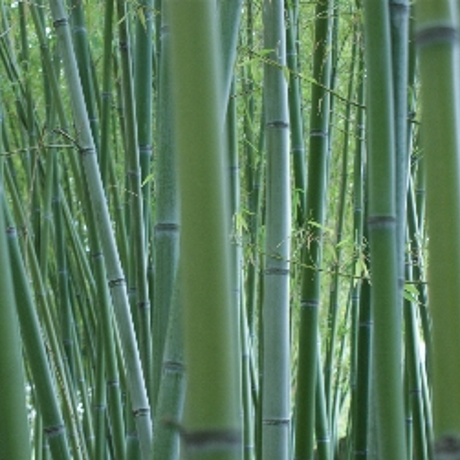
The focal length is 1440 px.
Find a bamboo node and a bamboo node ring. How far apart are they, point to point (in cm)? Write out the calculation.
Bamboo node: pixel (211, 440), depth: about 167.8 cm
Bamboo node ring: pixel (459, 449), depth: about 185.4 cm
Offset in the image plane: about 32.5 cm
Depth offset = 185.4 - 167.8 = 17.6 cm
Distance = sqrt(offset in the image plane^2 + depth offset^2) = sqrt(32.5^2 + 17.6^2) = 37.0 cm
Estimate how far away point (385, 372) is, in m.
2.393
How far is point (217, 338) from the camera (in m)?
1.648
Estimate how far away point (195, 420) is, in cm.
168.6
